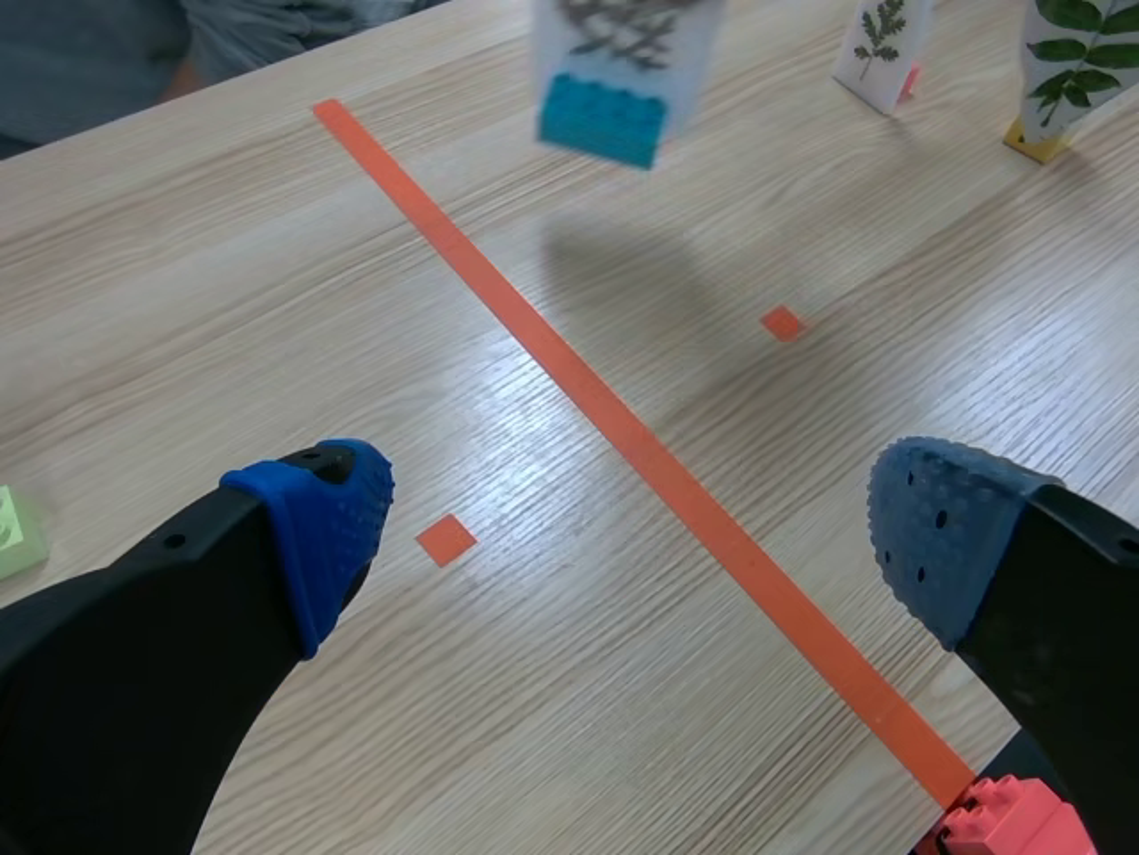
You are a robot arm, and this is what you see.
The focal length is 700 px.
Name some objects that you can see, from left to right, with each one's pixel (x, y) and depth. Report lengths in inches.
- light green toy block: [24, 545], 11.7 in
- orange tape square: [445, 540], 12.5 in
- blue toy block: [613, 123], 14.0 in
- white card with leaf: [648, 48], 13.3 in
- orange tape square: [780, 321], 15.4 in
- orange tape strip: [792, 611], 12.0 in
- white card with leaf: [883, 41], 18.3 in
- yellow toy block: [1047, 150], 18.1 in
- white card with leaf: [1077, 56], 16.3 in

